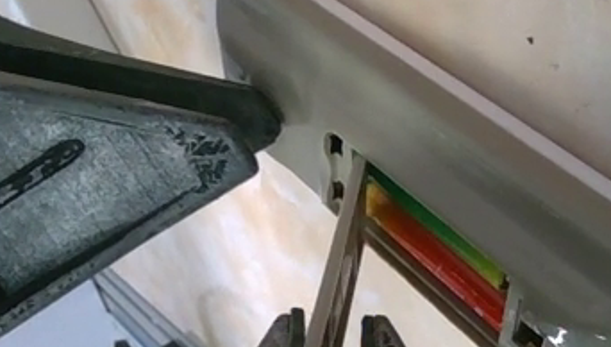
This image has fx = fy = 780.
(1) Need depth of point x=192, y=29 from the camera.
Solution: 10.2 inches
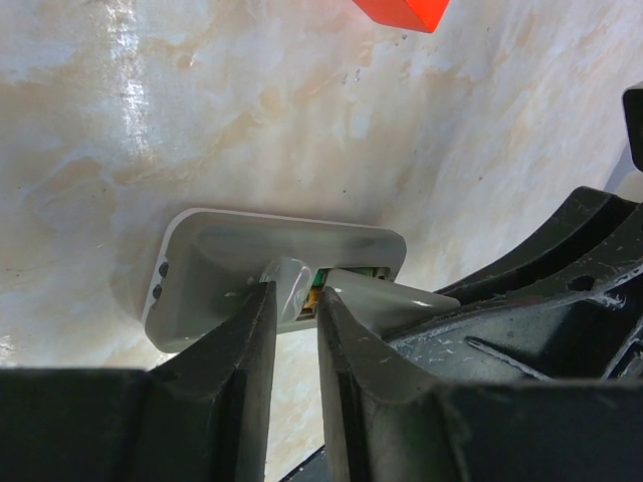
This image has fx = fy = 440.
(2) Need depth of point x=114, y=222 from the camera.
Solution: 4.8 inches
